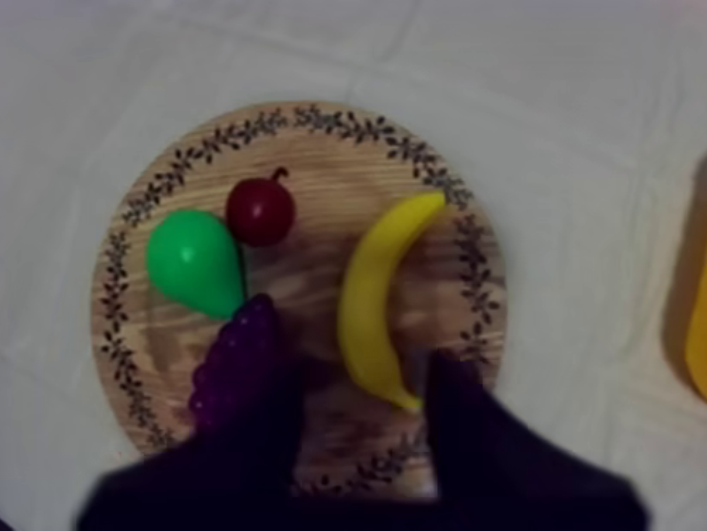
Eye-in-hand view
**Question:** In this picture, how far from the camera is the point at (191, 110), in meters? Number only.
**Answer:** 0.41

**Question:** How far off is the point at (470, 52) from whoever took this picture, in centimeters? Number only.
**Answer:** 41

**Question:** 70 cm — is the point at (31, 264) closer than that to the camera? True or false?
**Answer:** true

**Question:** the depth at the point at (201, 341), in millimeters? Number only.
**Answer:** 386

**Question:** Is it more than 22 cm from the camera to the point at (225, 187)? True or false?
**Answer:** true

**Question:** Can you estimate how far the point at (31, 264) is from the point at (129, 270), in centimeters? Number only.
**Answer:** 10

